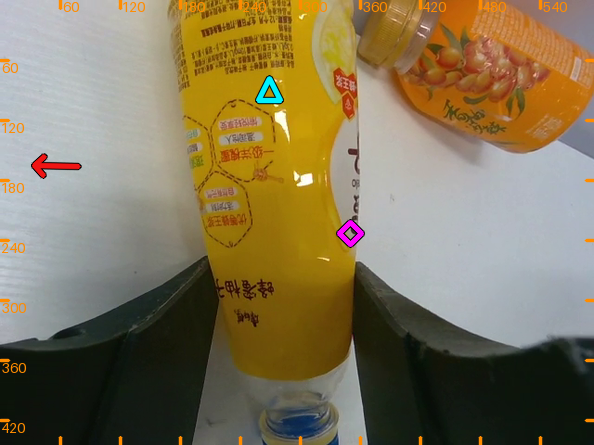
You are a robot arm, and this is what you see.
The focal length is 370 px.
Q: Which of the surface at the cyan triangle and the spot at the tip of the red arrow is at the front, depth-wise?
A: The surface at the cyan triangle.
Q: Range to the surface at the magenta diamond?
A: 0.120 metres.
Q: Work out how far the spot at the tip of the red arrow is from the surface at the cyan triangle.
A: 0.091 metres.
